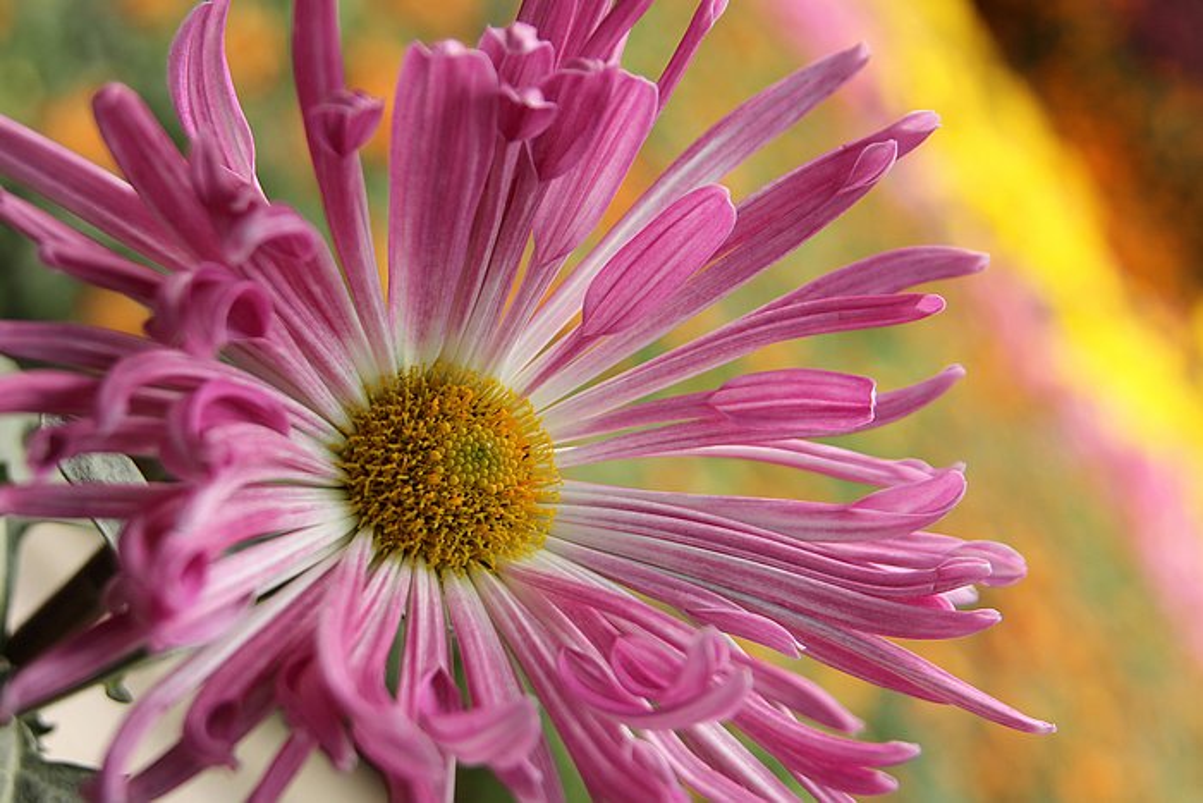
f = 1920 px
- depth order the flower disc florets vs the green leaf near 100,475 - farther: the flower disc florets
- width of the flower disc florets in scene: 1.9 cm
- the pink petal near 437,184 - width: 0.8 cm
